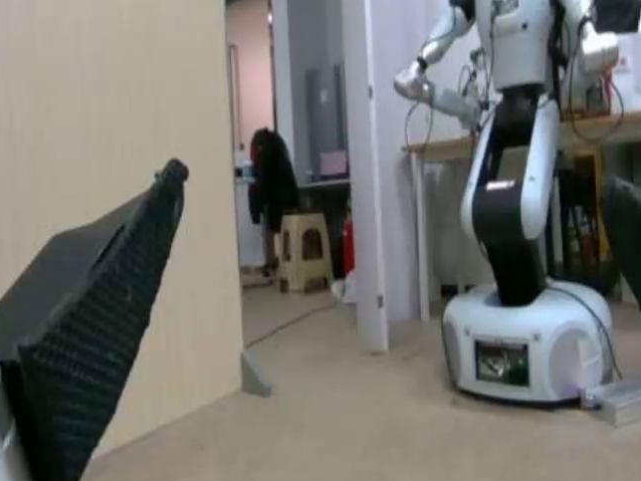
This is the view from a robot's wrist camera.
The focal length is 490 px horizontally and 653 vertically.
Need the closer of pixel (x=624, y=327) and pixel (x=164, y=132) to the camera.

pixel (x=164, y=132)

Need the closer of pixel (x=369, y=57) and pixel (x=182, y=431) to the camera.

pixel (x=182, y=431)

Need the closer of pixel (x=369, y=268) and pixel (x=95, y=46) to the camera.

pixel (x=95, y=46)

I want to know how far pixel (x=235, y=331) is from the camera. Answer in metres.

1.94

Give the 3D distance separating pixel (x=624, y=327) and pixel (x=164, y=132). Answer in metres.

2.02

